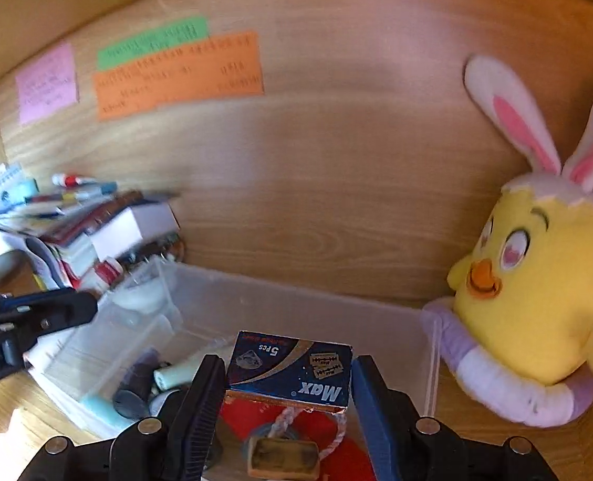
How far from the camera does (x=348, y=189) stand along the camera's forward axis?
30.3cm

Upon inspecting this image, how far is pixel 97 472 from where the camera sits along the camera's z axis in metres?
0.052

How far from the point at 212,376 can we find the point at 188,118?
28.2 cm

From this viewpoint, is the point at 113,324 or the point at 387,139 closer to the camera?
the point at 387,139

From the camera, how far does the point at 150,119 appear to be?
31.2 centimetres

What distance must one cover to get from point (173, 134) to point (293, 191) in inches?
5.63

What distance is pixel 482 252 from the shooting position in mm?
213

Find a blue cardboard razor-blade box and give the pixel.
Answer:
[292, 368]

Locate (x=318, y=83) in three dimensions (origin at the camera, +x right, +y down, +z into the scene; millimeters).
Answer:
(20, -140, 262)

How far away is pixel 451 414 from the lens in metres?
0.210

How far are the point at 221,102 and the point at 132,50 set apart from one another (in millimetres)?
126

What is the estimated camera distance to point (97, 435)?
19.6 centimetres

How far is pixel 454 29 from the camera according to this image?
206 millimetres

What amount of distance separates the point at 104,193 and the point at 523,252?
41.6 cm

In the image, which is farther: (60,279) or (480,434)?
(60,279)

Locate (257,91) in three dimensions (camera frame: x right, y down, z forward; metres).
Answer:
(-0.035, -0.140, 0.278)

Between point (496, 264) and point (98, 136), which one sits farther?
point (98, 136)

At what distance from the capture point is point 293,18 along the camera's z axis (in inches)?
9.30
